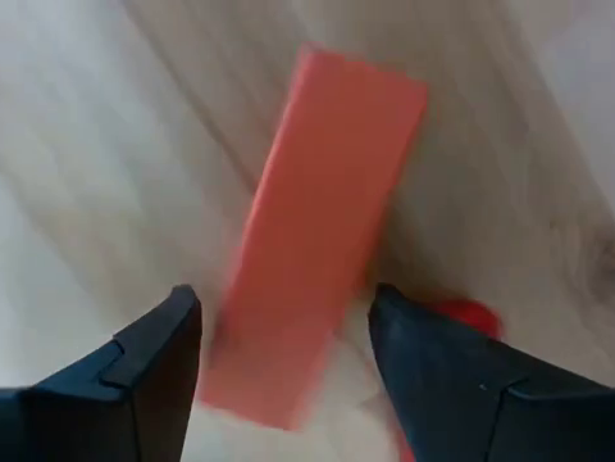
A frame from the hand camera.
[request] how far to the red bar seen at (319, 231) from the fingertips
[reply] roughly 2.4 cm
